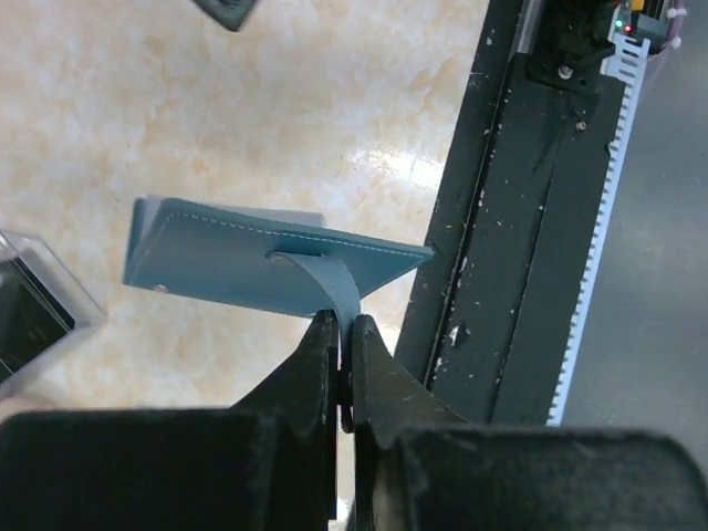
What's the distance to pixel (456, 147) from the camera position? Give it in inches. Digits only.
17.7

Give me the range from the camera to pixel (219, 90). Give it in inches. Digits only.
16.3

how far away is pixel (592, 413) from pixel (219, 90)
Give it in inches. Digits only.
17.6

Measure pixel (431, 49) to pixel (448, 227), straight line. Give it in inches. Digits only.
6.6

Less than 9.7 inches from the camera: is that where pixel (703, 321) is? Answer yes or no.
No

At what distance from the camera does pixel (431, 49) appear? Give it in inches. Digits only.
17.5

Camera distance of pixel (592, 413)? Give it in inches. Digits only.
17.5

